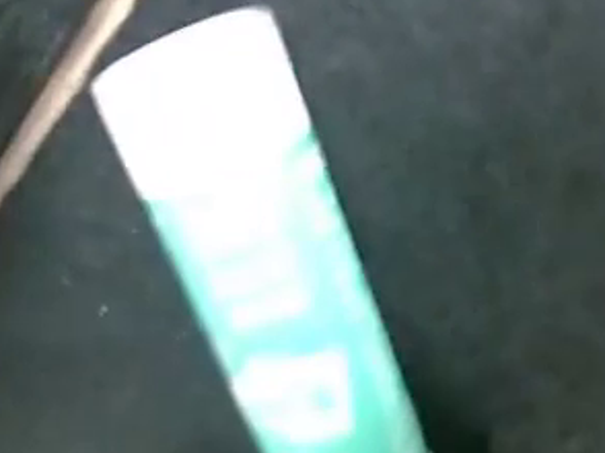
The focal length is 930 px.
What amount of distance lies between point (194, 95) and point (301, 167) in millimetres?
16

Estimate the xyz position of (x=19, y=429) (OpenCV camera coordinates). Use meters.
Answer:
(-0.051, 0.037, 0.164)

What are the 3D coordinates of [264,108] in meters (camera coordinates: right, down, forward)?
(-0.005, -0.014, 0.114)

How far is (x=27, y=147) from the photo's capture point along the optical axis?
0.432 ft

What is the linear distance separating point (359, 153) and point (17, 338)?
0.233 ft

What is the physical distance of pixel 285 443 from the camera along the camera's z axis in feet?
0.428

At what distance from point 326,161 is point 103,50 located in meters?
0.031

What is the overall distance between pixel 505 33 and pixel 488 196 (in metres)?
0.020

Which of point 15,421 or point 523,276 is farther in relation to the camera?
point 15,421

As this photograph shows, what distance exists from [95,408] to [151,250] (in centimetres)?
3.7

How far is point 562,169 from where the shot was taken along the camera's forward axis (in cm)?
11.0

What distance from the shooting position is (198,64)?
11.2 centimetres

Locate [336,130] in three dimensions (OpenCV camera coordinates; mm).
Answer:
(4, -12, 116)

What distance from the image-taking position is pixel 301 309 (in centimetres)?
12.2

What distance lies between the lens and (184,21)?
115mm

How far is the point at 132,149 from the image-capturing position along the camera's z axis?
0.391ft

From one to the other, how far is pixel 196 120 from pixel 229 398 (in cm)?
5.1

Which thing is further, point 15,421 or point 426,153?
point 15,421

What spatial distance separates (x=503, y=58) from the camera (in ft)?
0.347

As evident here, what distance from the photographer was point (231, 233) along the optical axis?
0.389 feet
